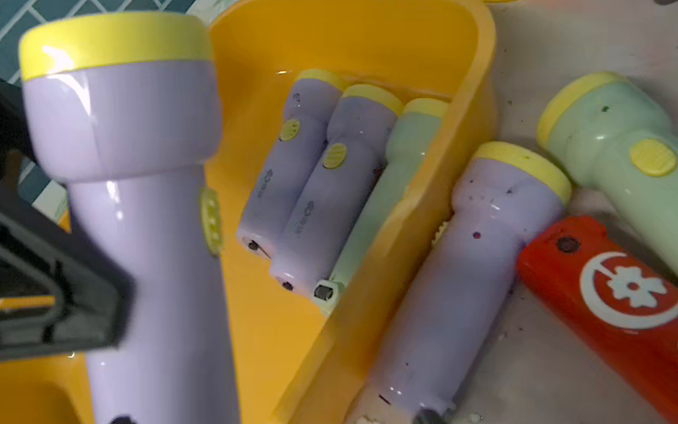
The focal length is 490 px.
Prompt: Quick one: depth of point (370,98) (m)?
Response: 0.298 metres

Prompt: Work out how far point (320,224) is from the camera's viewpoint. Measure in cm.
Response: 28.0 centimetres

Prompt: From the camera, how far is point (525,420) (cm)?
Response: 23.3 centimetres

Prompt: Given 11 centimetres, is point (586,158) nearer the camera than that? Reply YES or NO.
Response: NO

